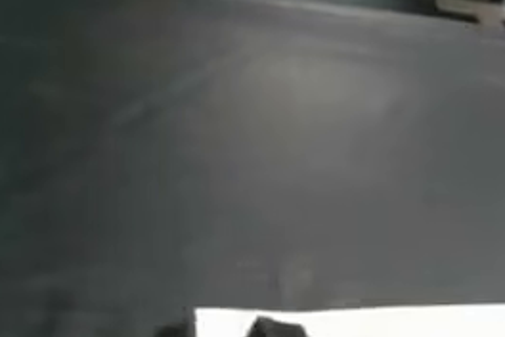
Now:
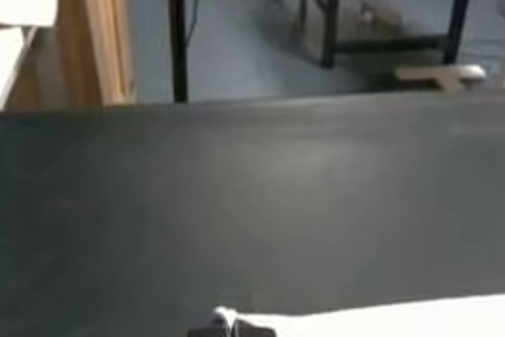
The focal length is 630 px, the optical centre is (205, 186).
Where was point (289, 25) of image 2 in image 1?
out of view
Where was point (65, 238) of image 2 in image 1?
[41, 138]
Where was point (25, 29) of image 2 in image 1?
out of view
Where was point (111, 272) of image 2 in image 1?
[94, 198]
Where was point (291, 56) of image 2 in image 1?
out of view
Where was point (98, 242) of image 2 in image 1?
[83, 151]
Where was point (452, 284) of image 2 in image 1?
out of view
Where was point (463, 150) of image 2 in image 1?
out of view
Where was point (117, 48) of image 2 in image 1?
out of view
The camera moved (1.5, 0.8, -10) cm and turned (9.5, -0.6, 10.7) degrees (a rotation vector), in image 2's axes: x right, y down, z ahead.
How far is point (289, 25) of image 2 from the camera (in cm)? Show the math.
Match in image 1: out of view, so can't triangulate
Depth by eye ~ 288.4 cm
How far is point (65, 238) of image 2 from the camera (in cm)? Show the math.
Match in image 1: (41, 138)
Lens distortion: small
With the camera's turn undone = (41, 138) rotated by (-9.5, 0.6, -10.7) degrees = (51, 273)
Disparity in y = 273 - 238 = 35 px
Pixels from centre = 273 - 186 = 87 px
Depth = (focal length * move down - pixels from centre * move ahead) / disparity = (630 * 0.8 - 87 * (-10)) / 35 = (504 - (-870)) / 35 = 1374 / 35 = 39.3 cm
